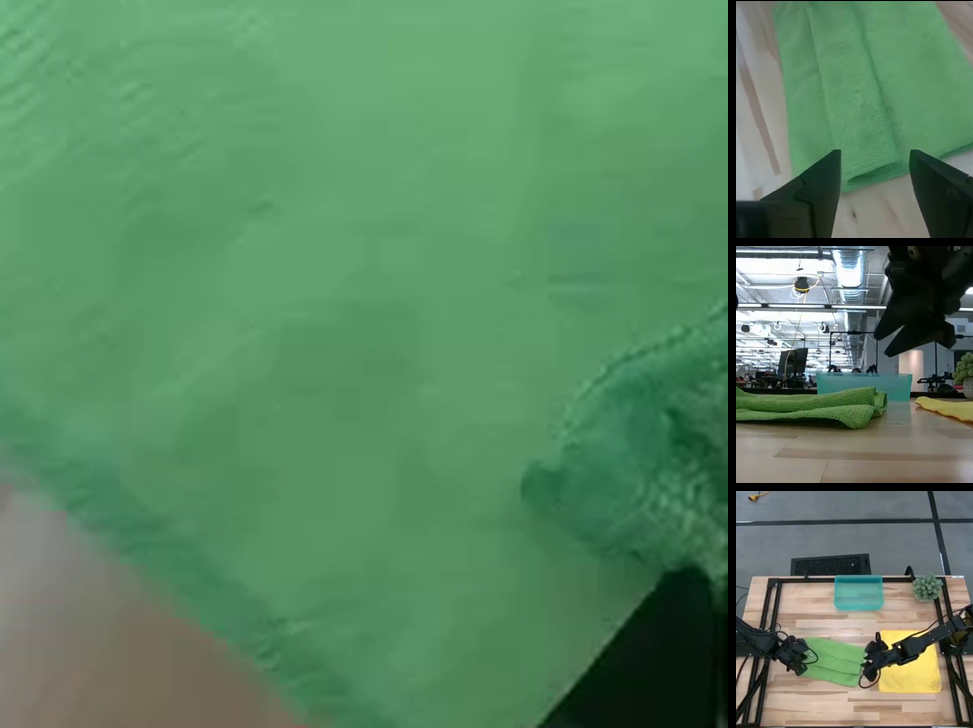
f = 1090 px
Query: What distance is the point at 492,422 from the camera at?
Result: Depth: 0.117 m.
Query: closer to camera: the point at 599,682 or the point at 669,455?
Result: It's the point at 599,682.
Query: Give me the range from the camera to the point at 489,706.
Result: That's 0.113 m.
